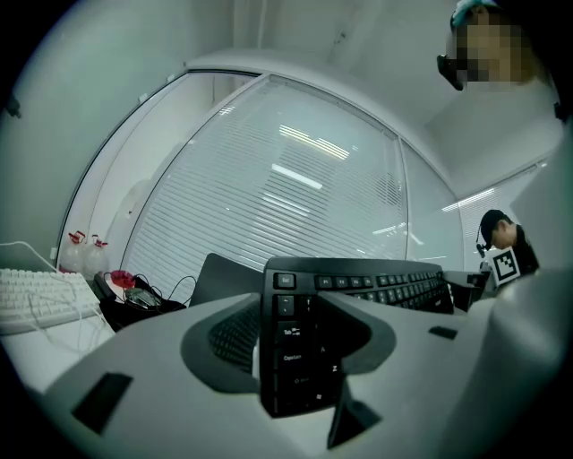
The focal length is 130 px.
Q1. what depth is point x=383, y=190 at
Measure in cm.
A1. Looks like 63.9 centimeters.

Q2. Can you tell how far point x=281, y=215 is from the camera (cm)?
A2. Close to 48.5 centimeters.

Q3. Say the depth of point x=407, y=182. Measure in cm.
A3. The depth is 69.7 centimeters.

Q4. So how far is point x=281, y=215 from point x=374, y=220 (cm)?
A4. I get 44.4 centimeters.

Q5. How far from the camera would you say point x=309, y=142 is (cm)?
A5. I'd estimate 60.8 centimeters.

Q6. Which object has the greater depth, point x=301, y=238 or point x=374, y=220?
A6. Point x=374, y=220 is more distant.

Q7. Estimate the real-world distance between point x=309, y=142 and point x=407, y=182. Measure in cm.
A7. Around 71.2 centimeters.

Q8. What's the distance from my viewpoint to point x=334, y=188 (cm)?
A8. Maybe 56.4 centimeters.

